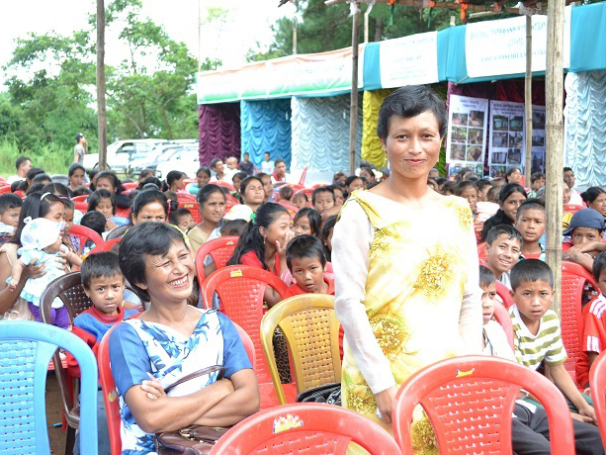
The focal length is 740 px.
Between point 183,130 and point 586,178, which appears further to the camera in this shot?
point 183,130

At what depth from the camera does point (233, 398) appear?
2369 millimetres

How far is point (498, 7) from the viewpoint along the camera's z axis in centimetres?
784

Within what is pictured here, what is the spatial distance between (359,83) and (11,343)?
588 inches

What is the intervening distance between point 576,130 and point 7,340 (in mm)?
11287

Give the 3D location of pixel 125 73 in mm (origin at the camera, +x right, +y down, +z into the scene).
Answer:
(-8214, -7097, 33941)

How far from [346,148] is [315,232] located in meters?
15.2

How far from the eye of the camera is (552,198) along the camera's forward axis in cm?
394

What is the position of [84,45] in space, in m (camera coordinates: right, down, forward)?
(-9.34, -7.76, 31.40)

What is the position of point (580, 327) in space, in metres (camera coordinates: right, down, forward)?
(1.63, 0.59, 4.37)

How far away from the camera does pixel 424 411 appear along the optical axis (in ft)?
7.24

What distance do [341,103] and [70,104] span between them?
1684cm

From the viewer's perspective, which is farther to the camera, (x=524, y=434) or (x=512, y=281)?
(x=512, y=281)

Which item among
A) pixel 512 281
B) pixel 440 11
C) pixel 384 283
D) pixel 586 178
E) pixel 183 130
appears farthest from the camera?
pixel 183 130

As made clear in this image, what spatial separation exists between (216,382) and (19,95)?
32.5 m

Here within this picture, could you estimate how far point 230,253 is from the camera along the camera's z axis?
201 inches

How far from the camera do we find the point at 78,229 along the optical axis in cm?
557

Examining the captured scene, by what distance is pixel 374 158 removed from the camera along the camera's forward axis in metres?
17.0

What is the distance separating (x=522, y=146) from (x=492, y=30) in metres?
3.19

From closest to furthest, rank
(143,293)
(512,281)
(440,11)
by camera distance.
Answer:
(143,293) < (512,281) < (440,11)

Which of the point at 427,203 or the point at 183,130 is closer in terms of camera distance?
the point at 427,203

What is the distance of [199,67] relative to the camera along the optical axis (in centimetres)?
3214

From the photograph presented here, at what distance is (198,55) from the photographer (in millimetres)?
32635
